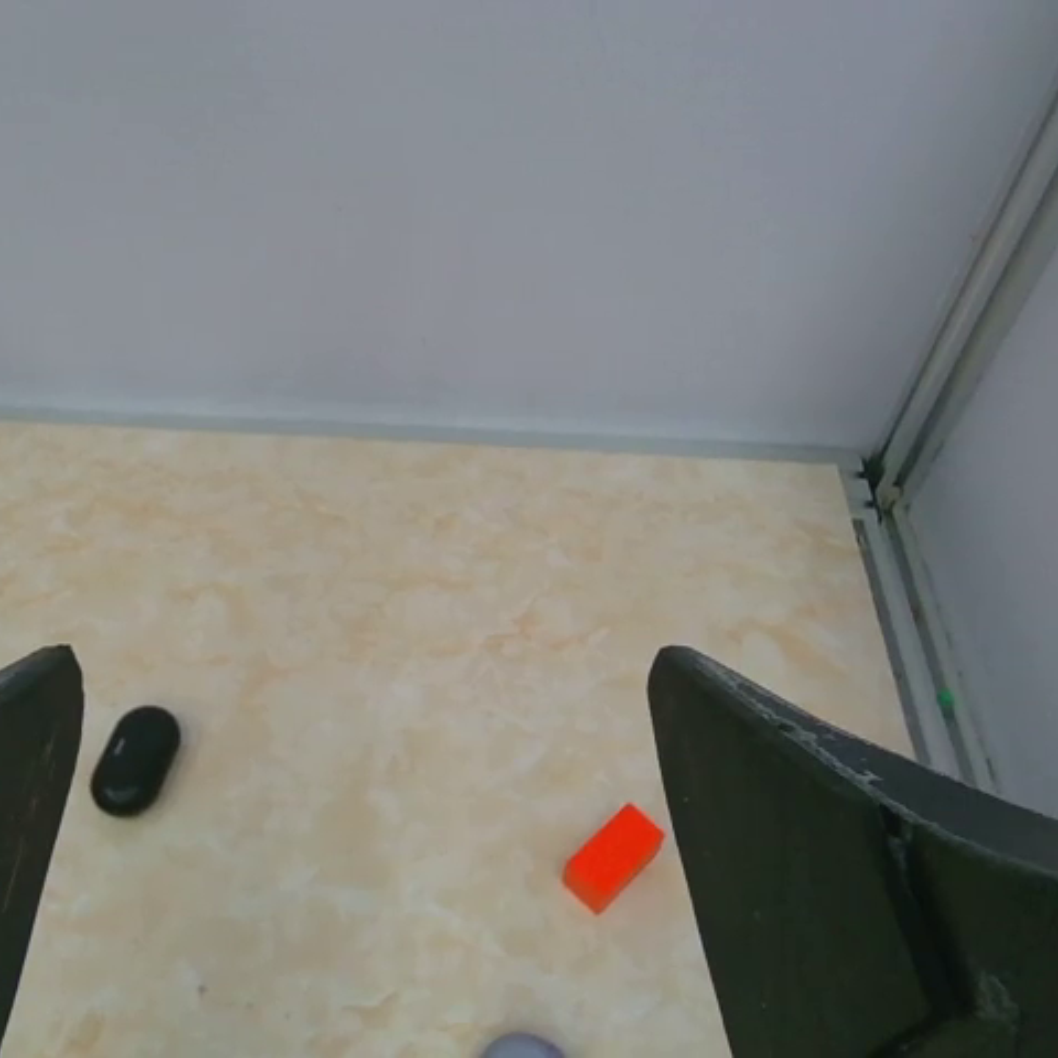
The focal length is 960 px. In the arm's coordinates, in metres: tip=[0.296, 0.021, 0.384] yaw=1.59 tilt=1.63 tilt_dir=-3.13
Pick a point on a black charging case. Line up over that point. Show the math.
Black charging case: pixel (137, 761)
Where the gripper would land: below the picture
Gap right in the picture: about -0.144 m
Gap up in the picture: about 0.190 m
Picture right, in the arm's axes = (cos(yaw), sin(yaw)) = (cos(1.59), sin(1.59)) = (-0.019, 1.000)
Picture up, in the arm's axes = (-sin(yaw), cos(yaw)) = (-1.000, -0.019)
Move = gap right * picture right + gap up * picture up = -0.144 * (-0.019, 1.000) + 0.190 * (-1.000, -0.019) = (-0.187, -0.148) m
Goal = tip + move = (0.296, 0.021) + (-0.187, -0.148) = (0.109, -0.127) m
Distance to move = sqrt((-0.187)^2 + (-0.148)^2) = 0.238 m
Already lined up (within 0.02 m)? 0.238 >= 0.02, so no
